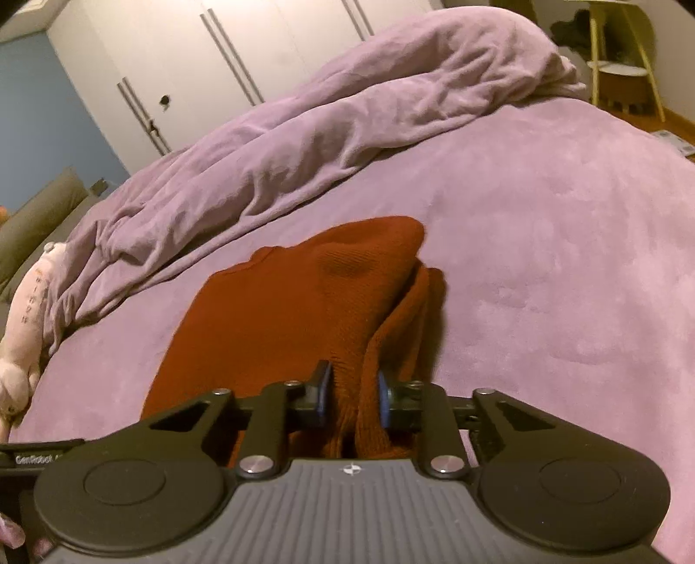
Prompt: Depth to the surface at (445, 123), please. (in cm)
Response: The surface at (445, 123) sits about 43.1 cm away.

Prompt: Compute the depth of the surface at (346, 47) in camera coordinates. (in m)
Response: The surface at (346, 47) sits about 1.548 m away.

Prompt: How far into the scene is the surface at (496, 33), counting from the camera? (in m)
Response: 0.375 m or so.

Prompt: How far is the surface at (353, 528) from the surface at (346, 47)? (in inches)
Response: Straight line: 84.2 in.

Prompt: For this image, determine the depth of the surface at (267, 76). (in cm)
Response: It's roughly 166.2 cm from the lens.

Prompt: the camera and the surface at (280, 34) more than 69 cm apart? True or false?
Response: true

